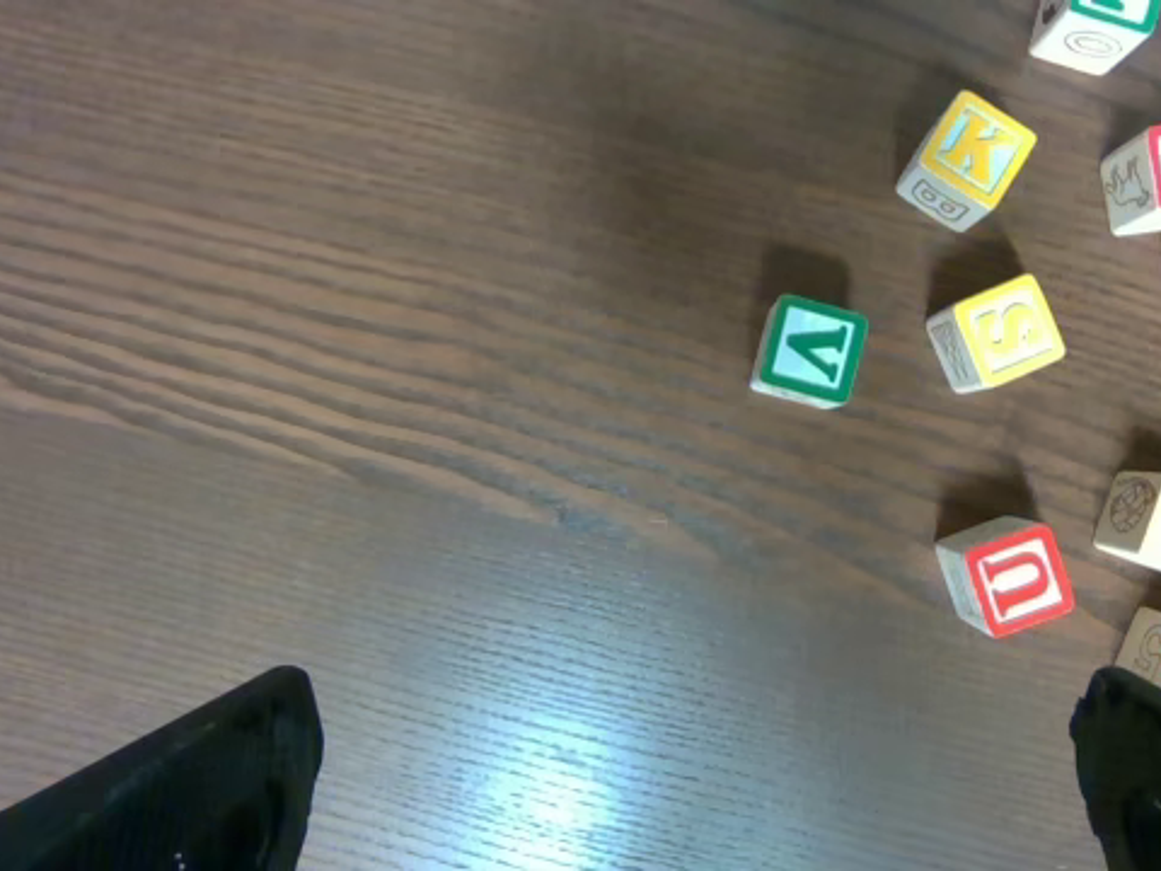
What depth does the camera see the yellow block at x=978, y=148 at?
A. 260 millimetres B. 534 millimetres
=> A
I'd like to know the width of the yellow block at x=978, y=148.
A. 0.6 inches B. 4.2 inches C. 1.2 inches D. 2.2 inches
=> C
